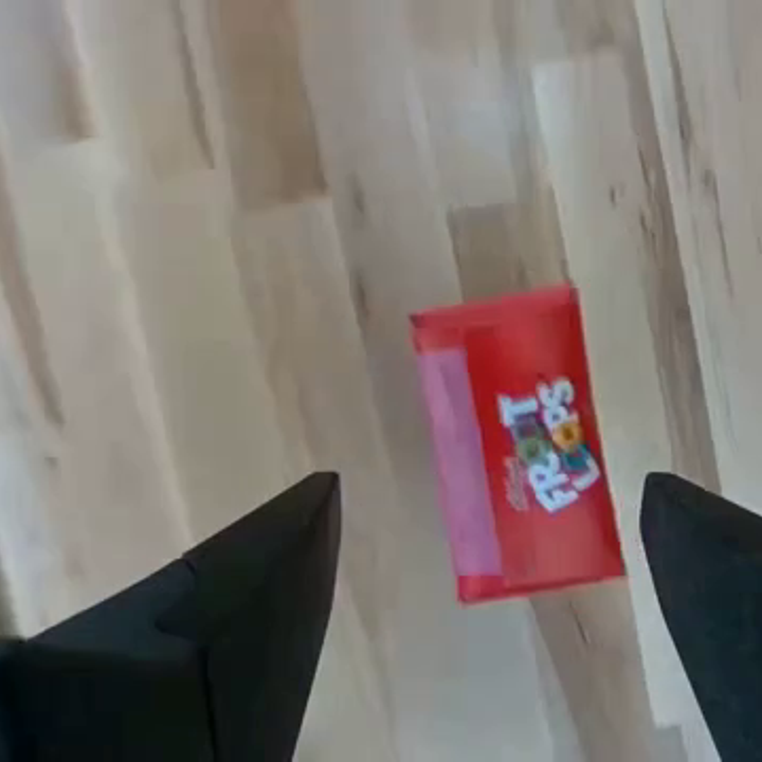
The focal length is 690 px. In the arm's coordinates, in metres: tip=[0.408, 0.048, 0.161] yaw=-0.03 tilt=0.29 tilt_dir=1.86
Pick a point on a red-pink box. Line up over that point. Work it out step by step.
Red-pink box: at (523, 443)
Spot straight below the gripper: (502, 453)
Error right in the image ≈ 0.005 m
Error up in the image ≈ 0.003 m
Image right, in the arm's axes = (cos(yaw), sin(yaw)) = (cos(-0.03), sin(-0.03)) = (1.000, -0.030)
Image up, in the arm's axes = (-sin(yaw), cos(yaw)) = (0.030, 1.000)
Move = error right * image right + error up * image up = 0.005 * (1.000, -0.030) + 0.003 * (0.030, 1.000) = (0.005, 0.003) m
New position = tip + move = (0.408, 0.048) + (0.005, 0.003) = (0.413, 0.051) m
Length of the move = sqrt(0.005^2 + 0.003^2) = 0.006 m
Lined up before the move (within 0.02 m)? 0.006 < 0.02, so yes
